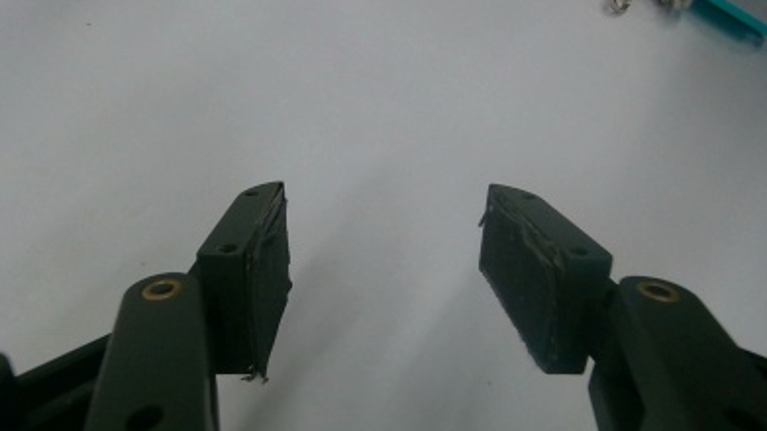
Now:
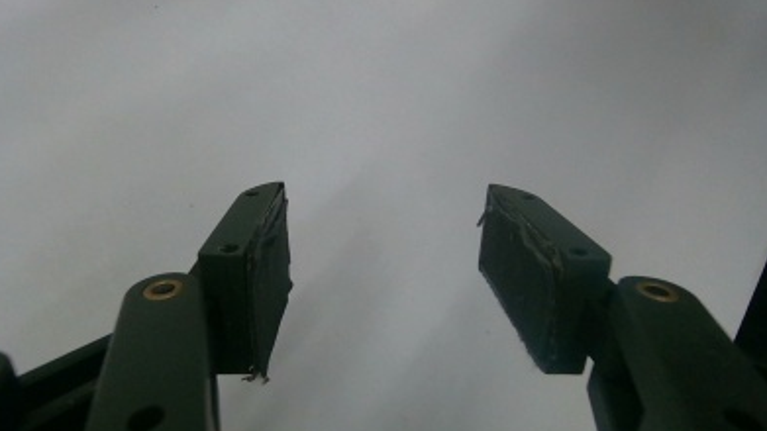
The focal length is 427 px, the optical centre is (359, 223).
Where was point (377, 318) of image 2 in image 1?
[359, 375]
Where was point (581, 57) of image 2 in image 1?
[589, 33]
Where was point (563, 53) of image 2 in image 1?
[568, 30]
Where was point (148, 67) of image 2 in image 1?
[84, 99]
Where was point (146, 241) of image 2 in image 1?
[94, 309]
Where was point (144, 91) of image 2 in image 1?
[82, 128]
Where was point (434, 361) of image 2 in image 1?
[426, 419]
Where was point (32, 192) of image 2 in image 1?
out of view
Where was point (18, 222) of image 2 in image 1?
out of view
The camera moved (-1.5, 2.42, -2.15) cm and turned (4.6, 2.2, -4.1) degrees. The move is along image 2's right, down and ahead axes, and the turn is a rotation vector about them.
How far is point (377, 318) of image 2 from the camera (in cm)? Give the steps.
Same point in image 1: (359, 375)
Lens distortion: small
Without the rotation = (359, 375) rotated by (-4.6, -2.2, 4.1) degrees = (330, 414)
Parallax in y = 414 - 318 = 96 px
Pixels from centre = 414 - 223 = 191 px
Depth = (focal length × move down - pixels from centre × move ahead) / parallax = (427 × 2.42 - 191 × (-2.15)) / 96 = (1033.34 - (-410.65)) / 96 = 1443.99 / 96 = 15.0 cm
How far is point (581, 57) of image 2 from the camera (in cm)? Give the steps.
Same point in image 1: (589, 33)
Lens distortion: small
Without the rotation = (589, 33) rotated by (-4.6, -2.2, 4.1) degrees = (573, 91)
Parallax in y = 91 - 57 = 34 px
Pixels from centre = 91 - 223 = -132 px
Depth = (focal length × move down - pixels from centre × move ahead) / parallax = (427 × 2.42 - (-132) × (-2.15)) / 34 = (1033.34 - 283.8) / 34 = 749.54 / 34 = 22.0 cm
